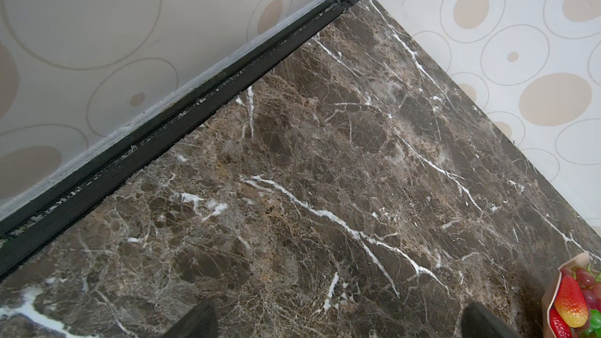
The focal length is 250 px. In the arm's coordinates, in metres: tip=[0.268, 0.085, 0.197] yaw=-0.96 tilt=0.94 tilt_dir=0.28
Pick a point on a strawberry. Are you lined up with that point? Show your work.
Strawberry: at (570, 303)
Going straight down, the gripper lands at: (257, 301)
Gap right in the picture ≈ 0.396 m
Gap up in the picture ≈ -0.010 m
Picture right, in the arm's axes = (cos(yaw), sin(yaw)) = (cos(-0.96), sin(-0.96)) = (0.574, -0.819)
Picture up, in the arm's axes = (-sin(yaw), cos(yaw)) = (0.819, 0.574)
Move = gap right · picture right + gap up · picture up = 0.396 · (0.574, -0.819) + (-0.010) · (0.819, 0.574) = (0.219, -0.330) m
New position = tip + move = (0.268, 0.085) + (0.219, -0.330) = (0.487, -0.245) m
Length of the move = √(0.219² + (-0.330)²) = 0.396 m
Lined up (within 0.02 m)? 0.396 ≥ 0.02, so no
